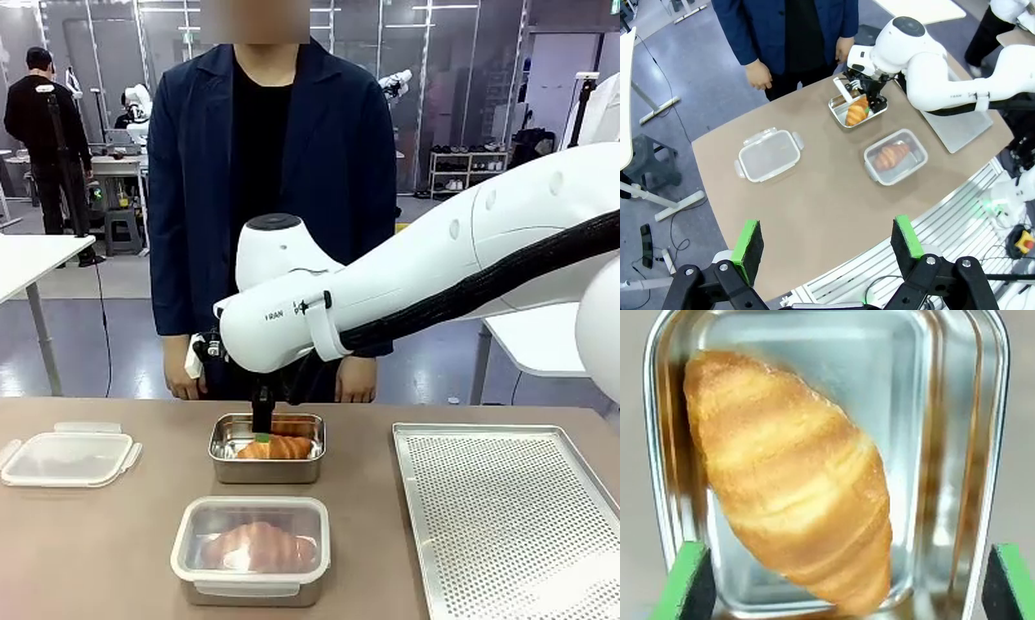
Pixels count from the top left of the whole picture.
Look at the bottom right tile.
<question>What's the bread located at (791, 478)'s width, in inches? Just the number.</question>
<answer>2.6</answer>
